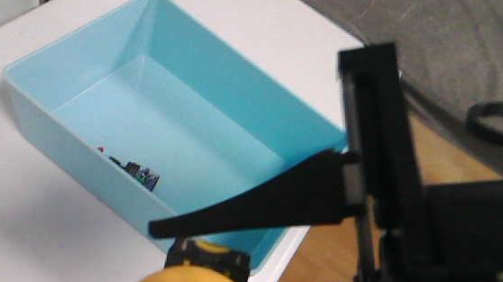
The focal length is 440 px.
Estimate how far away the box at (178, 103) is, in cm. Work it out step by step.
Real size ≈ 25.0 cm
Edges: (103, 202), (224, 43)
Size in the image = sqrt((224 - 103)^2 + (202 - 43)^2) = 200 px
Distance from the camera = focal length * real size / size in the image = 440 * 25.0 / 200 = 55.0 cm
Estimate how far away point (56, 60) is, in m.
0.484
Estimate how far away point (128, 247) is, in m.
0.497
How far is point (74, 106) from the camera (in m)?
0.550
